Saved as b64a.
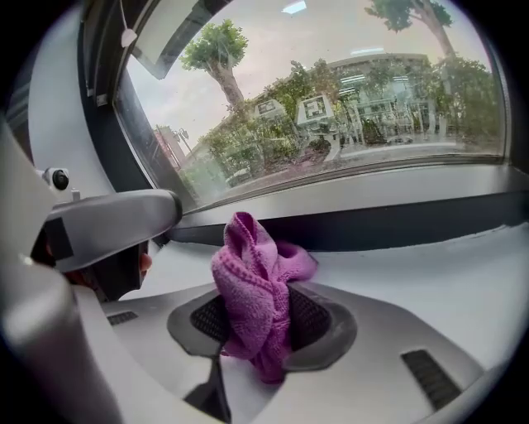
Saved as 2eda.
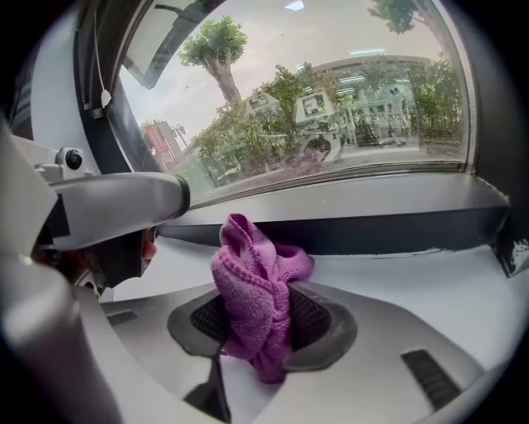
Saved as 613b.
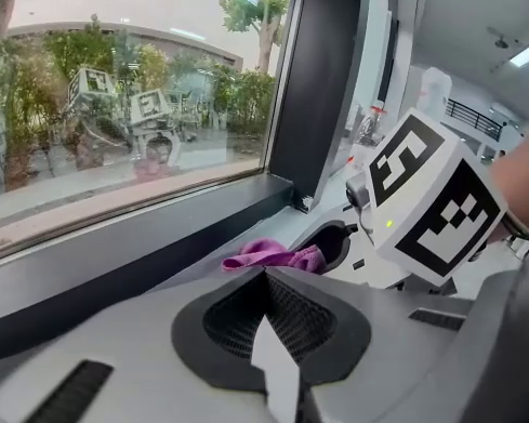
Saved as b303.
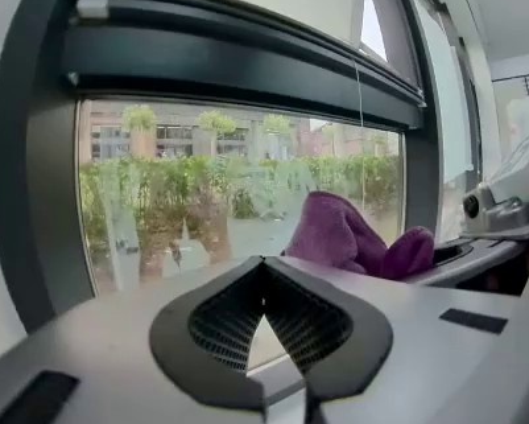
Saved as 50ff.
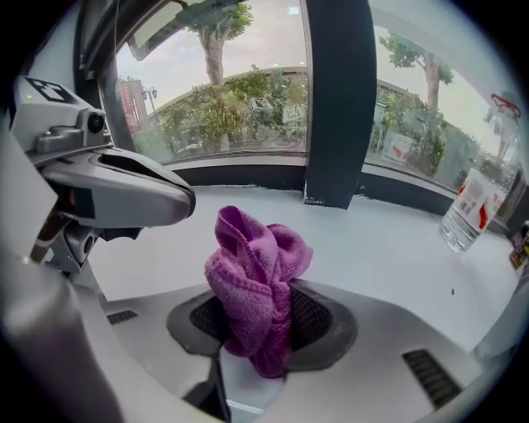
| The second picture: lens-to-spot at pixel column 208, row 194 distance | 0.282 meters |
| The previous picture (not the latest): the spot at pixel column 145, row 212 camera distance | 0.259 meters |
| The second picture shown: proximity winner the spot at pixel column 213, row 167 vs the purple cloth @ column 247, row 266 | The purple cloth @ column 247, row 266 |
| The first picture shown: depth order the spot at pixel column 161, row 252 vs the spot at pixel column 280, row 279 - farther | The spot at pixel column 161, row 252 |
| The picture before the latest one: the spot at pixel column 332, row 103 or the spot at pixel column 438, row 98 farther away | The spot at pixel column 438, row 98 |
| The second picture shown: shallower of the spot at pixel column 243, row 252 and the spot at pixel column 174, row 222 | The spot at pixel column 243, row 252 |
